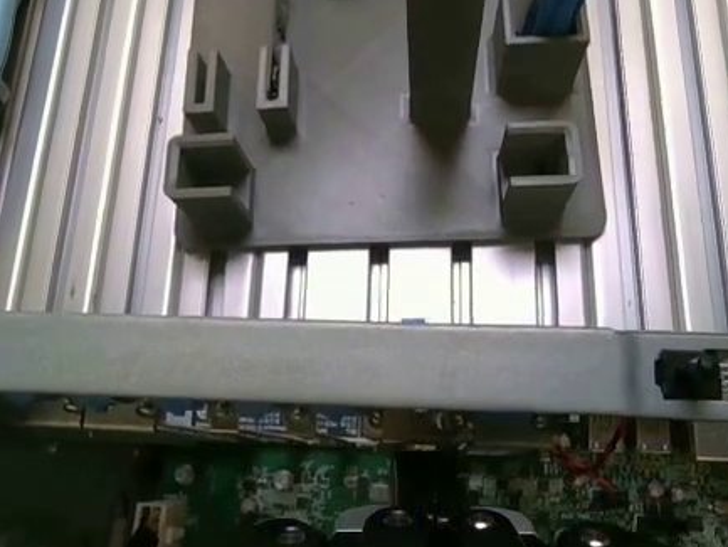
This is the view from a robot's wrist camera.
The distance from the camera to point (19, 467) is 19 cm.
Measured in 3D, the distance from point (88, 246) to point (19, 467) is 16 cm.
Straight-line distance, point (720, 202) to point (266, 483): 25 cm.
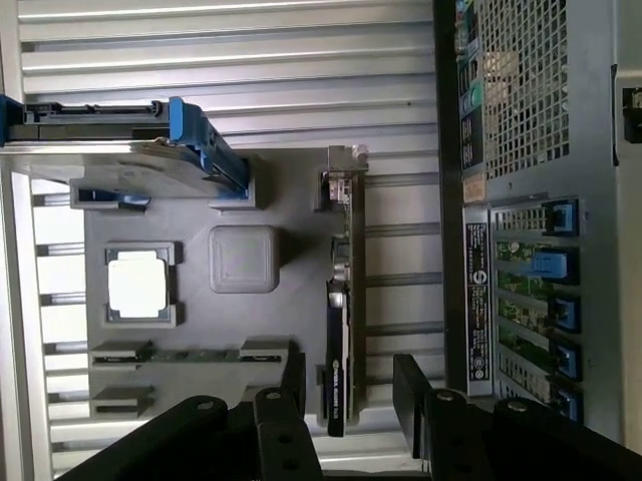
The distance from the camera to point (395, 309) is 31 cm.
Measured in 3D, the distance from point (91, 207) to point (334, 466) is 27 cm.
Straight-line distance, point (395, 309) to point (351, 206): 12 cm.
